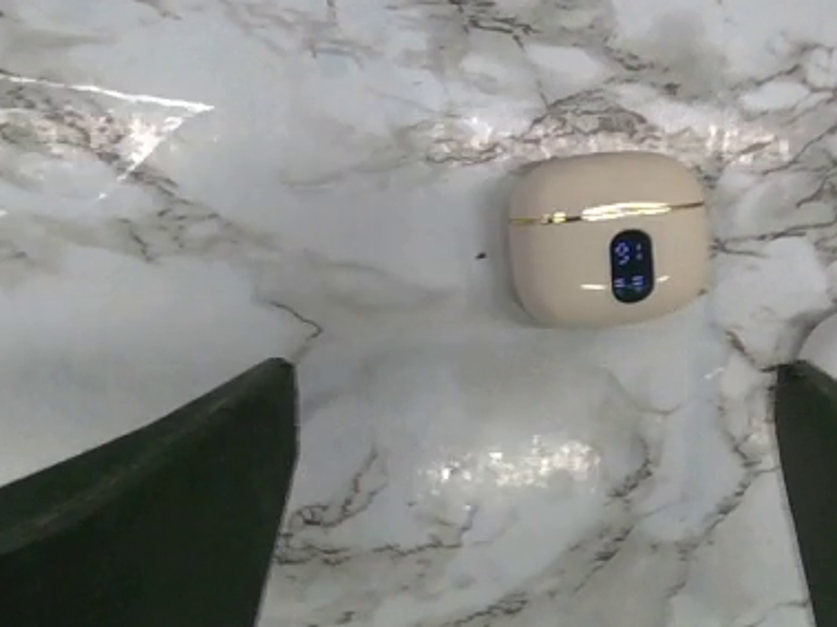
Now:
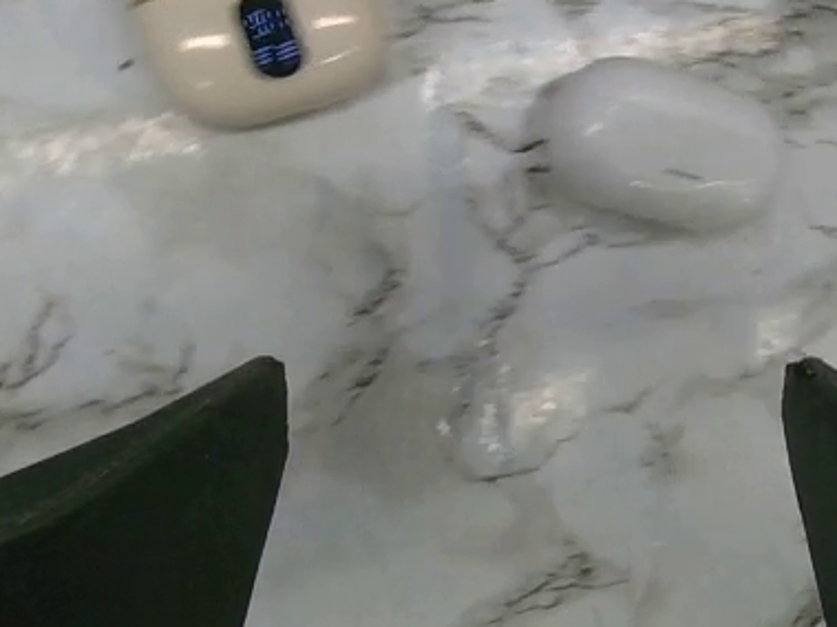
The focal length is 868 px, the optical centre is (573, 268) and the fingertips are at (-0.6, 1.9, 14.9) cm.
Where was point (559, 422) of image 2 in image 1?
[749, 610]
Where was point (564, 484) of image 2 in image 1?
out of view
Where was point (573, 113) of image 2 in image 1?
[830, 356]
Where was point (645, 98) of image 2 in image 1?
out of view
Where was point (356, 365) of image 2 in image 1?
[602, 540]
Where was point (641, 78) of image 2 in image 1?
out of view
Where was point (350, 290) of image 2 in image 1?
[612, 474]
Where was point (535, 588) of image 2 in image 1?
out of view
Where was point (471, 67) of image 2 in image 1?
[743, 294]
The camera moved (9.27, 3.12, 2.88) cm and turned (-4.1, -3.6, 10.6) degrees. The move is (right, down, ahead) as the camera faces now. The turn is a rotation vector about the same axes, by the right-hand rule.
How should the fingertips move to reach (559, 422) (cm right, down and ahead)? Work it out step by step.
In image 1: (749, 610)
Lens distortion: small
With the camera's turn undone = (749, 610) rotated by (4.1, 3.6, -10.6) degrees = (856, 503)
Disparity in x = 856 - 559 = 297 px
Pixels from centre = 856 - 573 = 283 px
Depth = (focal length × move right - pixels from centre × move ahead) / disparity = (868 × 9.27 - 283 × 2.88) / 297 = (8046.36 - 815.04) / 297 = 7231.32 / 297 = 24.3 cm
Right of the camera = (x - centre x) × depth / focal length = (559 - 573) × 24.3 / 868 = -0.4 cm
Down from the camera = (y - centre y) × depth / focal length = (422 - 268) × 24.3 / 868 = 4.3 cm
From the fingertips = (right, down, depth) - fingertips = (-0.4, 4.3, 24.3) - (-0.6, 1.9, 14.9) = (0.2, 2.4, 9.4) cm
If I closed now, would that point be between the fingertips? no
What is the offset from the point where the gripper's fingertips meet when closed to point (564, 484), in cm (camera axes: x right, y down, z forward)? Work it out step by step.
In image 1: out of view, so can't triangulate
Depth by eye ≈ 24.4 cm
Right of the camera = (x - centre x) × depth / focal length = (564 - 573) × 24.4 / 868 = -0.3 cm
Down from the camera = (y - centre y) × depth / focal length = (484 - 268) × 24.4 / 868 = 6.1 cm
From the fingertips = (right, down, depth) - fingertips = (-0.3, 6.1, 24.4) - (-0.6, 1.9, 14.9) = (0.3, 4.2, 9.5) cm
If I closed now, would that point be between the fingertips? no
